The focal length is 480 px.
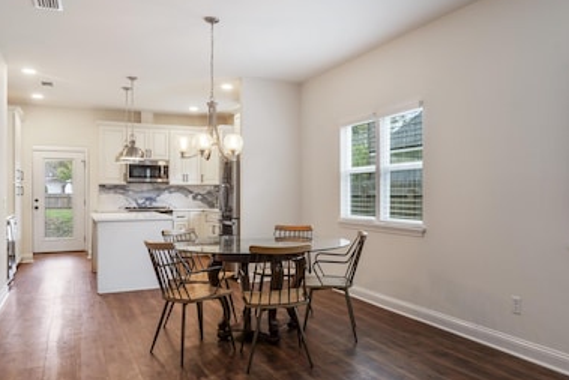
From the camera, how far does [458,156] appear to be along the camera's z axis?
3.96 m

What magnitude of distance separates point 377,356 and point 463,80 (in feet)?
7.70

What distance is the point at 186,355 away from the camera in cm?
358

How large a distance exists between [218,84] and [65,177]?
13.3 feet

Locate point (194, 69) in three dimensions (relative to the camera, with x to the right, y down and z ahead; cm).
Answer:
(-112, -151, 619)

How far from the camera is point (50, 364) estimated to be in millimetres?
3472

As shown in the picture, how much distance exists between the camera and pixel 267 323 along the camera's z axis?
4277mm

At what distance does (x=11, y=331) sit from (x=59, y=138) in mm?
5542

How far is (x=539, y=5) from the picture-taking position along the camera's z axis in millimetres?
3271

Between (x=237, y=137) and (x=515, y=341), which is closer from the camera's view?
(x=515, y=341)

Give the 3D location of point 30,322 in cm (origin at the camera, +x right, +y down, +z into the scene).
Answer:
(-234, 124, 461)

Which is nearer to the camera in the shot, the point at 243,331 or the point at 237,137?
the point at 243,331

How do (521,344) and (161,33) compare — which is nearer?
(521,344)

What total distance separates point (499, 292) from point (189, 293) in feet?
7.74

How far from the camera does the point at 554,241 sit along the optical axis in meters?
3.12

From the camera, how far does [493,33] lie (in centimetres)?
364

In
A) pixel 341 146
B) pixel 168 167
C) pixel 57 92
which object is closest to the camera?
pixel 341 146

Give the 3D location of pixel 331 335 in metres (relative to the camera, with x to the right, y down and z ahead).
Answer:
(0.40, 1.22, 3.94)

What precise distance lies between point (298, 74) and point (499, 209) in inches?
137

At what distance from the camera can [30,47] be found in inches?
212

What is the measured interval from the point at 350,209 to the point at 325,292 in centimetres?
102

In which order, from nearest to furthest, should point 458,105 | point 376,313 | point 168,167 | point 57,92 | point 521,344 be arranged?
point 521,344 → point 458,105 → point 376,313 → point 57,92 → point 168,167

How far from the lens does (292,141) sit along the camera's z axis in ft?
21.8
